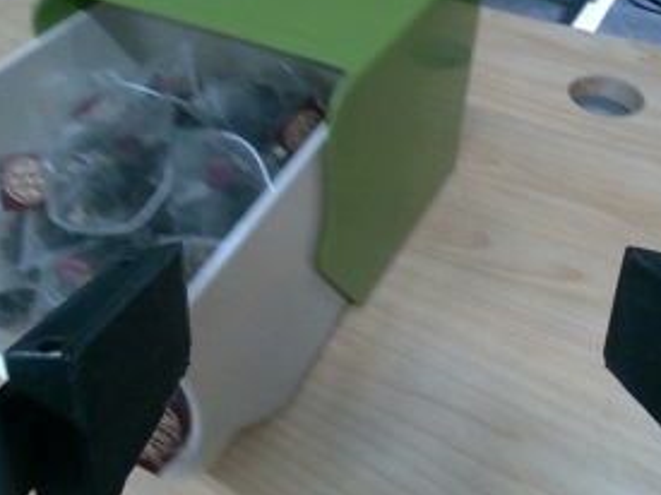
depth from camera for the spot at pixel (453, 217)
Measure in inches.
Approx. 11.5 inches.
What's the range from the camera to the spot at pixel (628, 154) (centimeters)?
Approx. 31.6 centimeters.
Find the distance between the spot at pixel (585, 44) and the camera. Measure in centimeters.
Approx. 39.9 centimeters.
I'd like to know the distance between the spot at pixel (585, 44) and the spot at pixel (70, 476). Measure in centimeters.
Approx. 44.7 centimeters.
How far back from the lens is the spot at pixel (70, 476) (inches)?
Approx. 2.5 inches.
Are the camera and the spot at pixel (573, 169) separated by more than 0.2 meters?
Yes.
